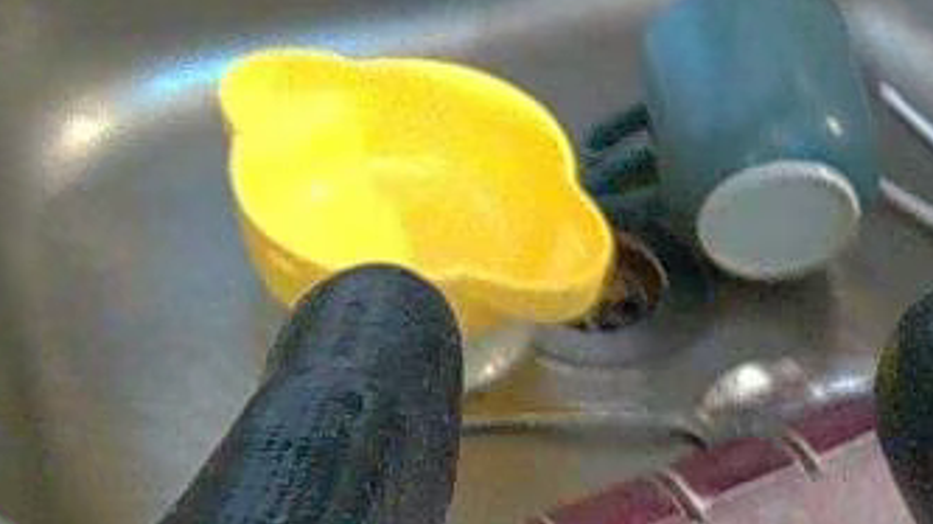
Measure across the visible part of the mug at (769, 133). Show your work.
Real span ≈ 10.0 cm
Edge pixels: (642, 61), (876, 194)
Span in pixels = √((876 - 642)² + (194 - 61)²) = 269 px
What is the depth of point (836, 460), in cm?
16.3
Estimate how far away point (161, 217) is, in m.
0.393
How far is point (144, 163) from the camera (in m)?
0.404
